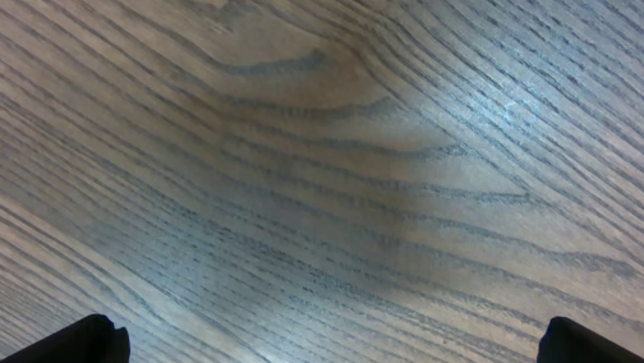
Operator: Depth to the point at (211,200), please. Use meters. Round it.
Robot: 0.17
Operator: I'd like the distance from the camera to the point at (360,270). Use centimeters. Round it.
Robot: 17
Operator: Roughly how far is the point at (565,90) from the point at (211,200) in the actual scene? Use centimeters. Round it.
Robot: 14
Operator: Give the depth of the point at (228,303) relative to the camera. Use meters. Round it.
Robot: 0.18
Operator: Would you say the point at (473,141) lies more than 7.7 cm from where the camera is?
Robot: yep
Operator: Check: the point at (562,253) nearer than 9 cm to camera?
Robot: nope
